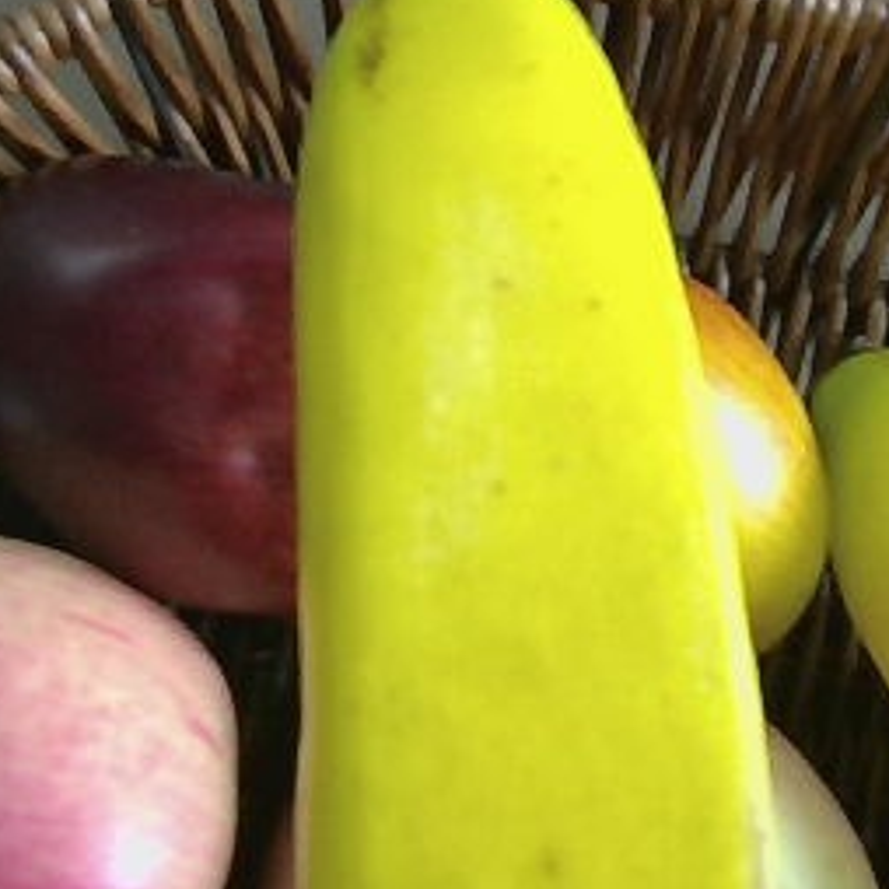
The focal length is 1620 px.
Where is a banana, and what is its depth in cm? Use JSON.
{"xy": [533, 785], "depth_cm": 11.1}
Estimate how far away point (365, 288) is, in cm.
12.7
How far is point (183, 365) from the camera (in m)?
0.199
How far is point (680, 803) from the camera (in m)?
0.110
